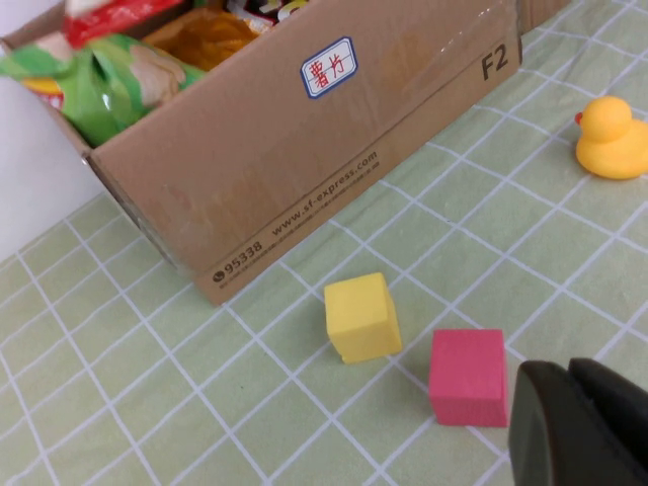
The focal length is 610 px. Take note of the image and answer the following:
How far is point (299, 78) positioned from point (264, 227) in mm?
100

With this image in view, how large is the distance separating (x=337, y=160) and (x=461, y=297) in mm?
123

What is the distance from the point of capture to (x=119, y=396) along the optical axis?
0.397 meters

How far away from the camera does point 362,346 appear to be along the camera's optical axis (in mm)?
349

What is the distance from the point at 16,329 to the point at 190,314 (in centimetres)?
14.8

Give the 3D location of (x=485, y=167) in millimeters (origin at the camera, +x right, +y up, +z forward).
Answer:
(116, 59, 429)

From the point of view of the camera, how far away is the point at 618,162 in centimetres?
38.0

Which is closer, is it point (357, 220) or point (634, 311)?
point (634, 311)

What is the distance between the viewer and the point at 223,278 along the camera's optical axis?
0.405 meters

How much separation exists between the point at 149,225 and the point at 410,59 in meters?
0.199

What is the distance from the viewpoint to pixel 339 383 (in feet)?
1.166

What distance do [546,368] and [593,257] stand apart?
0.280m

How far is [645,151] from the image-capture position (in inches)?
14.61

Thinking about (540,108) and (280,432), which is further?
(540,108)

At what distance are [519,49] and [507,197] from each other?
13.8cm

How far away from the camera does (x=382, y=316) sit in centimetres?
33.4

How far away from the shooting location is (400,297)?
0.382 metres

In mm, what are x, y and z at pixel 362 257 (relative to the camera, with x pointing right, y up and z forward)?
(29, -4, 410)

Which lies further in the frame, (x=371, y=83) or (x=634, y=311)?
(x=371, y=83)

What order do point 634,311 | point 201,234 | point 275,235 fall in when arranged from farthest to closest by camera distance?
point 275,235 → point 201,234 → point 634,311

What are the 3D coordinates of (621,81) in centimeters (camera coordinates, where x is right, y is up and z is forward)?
(21.6, 12.2, 44.2)

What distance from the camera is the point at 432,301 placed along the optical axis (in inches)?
14.68

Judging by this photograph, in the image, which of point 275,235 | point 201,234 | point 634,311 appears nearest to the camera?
point 634,311
